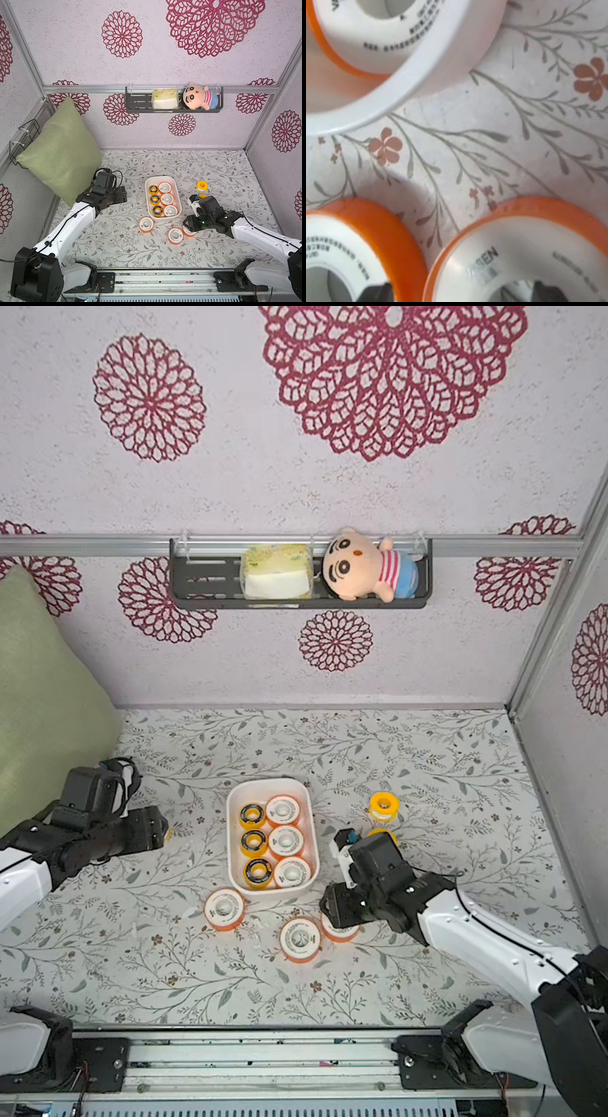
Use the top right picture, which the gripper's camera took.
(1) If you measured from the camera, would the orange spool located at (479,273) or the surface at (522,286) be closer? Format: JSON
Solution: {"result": "orange spool located at (479,273)"}
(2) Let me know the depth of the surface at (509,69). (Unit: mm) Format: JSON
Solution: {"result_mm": 144}
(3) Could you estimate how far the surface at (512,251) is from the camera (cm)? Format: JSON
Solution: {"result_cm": 12.4}
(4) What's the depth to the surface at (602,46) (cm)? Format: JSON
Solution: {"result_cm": 13.1}
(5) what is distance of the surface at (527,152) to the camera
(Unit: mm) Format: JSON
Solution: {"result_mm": 145}
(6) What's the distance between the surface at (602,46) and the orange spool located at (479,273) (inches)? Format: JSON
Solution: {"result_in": 3.3}
